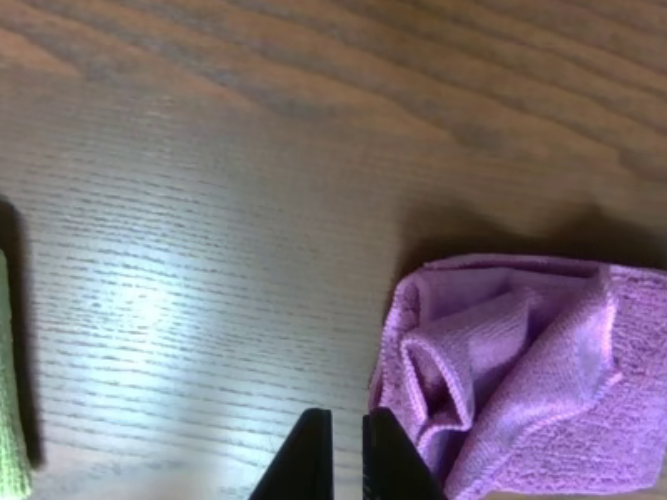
range to the point at (477, 151):
24.4 cm
the point at (542, 281) camera depth:
24.6 cm
depth reading for the point at (498, 253):
26.0 cm
the point at (515, 47) depth value:
23.2 cm
the point at (597, 42) z distance from camera:
23.4 cm
camera depth of the point at (428, 375):
22.0 cm
the point at (577, 382) camera depth:
22.6 cm
